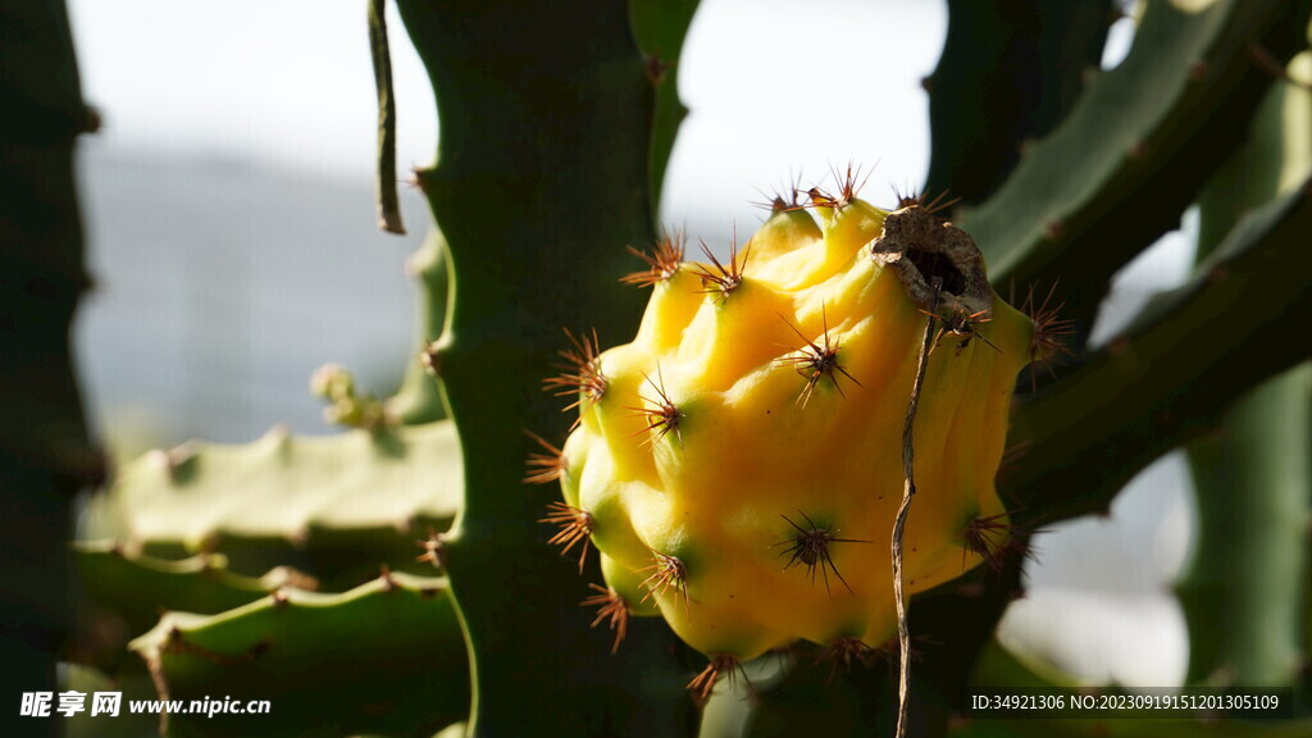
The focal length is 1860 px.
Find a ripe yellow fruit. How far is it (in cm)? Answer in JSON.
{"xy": [793, 428], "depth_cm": 33.9}
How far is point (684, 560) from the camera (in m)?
0.34
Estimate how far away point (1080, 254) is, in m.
0.48
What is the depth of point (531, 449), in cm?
40.4
